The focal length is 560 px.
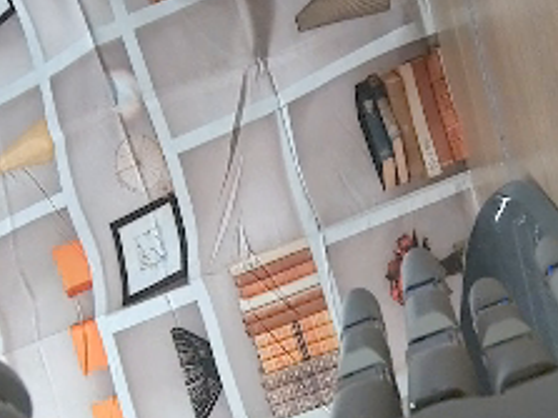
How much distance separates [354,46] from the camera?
0.672 m

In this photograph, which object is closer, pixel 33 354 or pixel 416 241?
pixel 416 241

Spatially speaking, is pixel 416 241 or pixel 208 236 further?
pixel 208 236

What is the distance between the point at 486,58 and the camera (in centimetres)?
35.7

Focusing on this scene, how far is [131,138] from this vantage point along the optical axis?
2.463 feet

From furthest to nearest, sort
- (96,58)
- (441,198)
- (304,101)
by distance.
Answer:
(96,58)
(304,101)
(441,198)

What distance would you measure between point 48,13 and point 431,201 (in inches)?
21.29

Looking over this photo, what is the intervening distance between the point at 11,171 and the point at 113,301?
219mm

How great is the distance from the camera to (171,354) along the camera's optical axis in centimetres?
71.5

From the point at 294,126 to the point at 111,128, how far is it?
0.238 meters

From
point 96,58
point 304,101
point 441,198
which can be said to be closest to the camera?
point 441,198

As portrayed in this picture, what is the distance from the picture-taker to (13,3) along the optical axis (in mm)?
814

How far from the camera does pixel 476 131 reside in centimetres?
47.8

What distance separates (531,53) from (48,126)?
680mm

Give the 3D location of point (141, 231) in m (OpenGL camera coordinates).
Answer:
(-0.172, -0.030, -0.752)

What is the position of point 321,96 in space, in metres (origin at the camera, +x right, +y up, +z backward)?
(0.056, 0.123, -0.682)

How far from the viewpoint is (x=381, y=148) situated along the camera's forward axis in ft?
2.149

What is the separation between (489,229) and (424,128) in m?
0.362

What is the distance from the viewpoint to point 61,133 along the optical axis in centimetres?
77.8

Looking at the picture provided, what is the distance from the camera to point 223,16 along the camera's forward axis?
72.7 cm

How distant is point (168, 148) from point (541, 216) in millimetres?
557

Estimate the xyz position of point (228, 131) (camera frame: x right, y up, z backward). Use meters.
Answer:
(-0.058, 0.087, -0.726)

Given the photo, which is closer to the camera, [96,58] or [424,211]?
[424,211]
